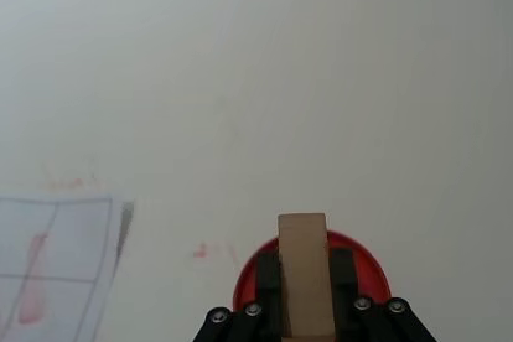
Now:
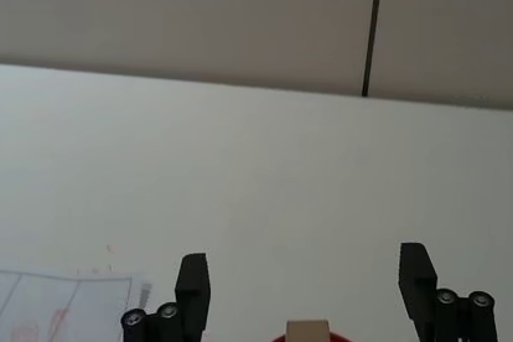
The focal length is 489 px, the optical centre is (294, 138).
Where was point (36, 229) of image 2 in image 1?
[9, 152]
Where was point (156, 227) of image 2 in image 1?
[138, 142]
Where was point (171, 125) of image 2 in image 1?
[151, 31]
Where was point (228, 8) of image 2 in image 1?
out of view
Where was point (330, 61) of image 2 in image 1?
out of view
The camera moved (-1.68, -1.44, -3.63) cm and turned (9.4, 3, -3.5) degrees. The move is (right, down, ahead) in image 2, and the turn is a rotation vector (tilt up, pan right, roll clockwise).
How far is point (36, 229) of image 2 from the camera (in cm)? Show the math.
Match in image 1: (9, 152)
Lens distortion: small
Without the rotation = (9, 152) rotated by (-9.4, -3, 3.5) degrees = (-34, 216)
Shift in x = -34 − 36 = -70 px
Pixels from centre = -34 − 294 = -328 px
Depth = (focal length × move right − pixels from centre × move ahead) ÷ shift = (489 × (-1.68) − (-328) × (-3.63)) ÷ (-70) = (-821.52 − 1190.64) ÷ (-70) = -2012.16 ÷ (-70) = 28.7 cm
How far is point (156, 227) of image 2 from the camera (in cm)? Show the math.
Match in image 1: (138, 142)
Lens distortion: small
Without the rotation = (138, 142) rotated by (-9.4, -3, 3.5) degrees = (104, 213)
Shift in x = 104 − 156 = -52 px
Pixels from centre = 104 − 294 = -190 px
Depth = (focal length × move right − pixels from centre × move ahead) ÷ shift = (489 × (-1.68) − (-190) × (-3.63)) ÷ (-52) = (-821.52 − 689.7) ÷ (-52) = -1511.22 ÷ (-52) = 29.1 cm
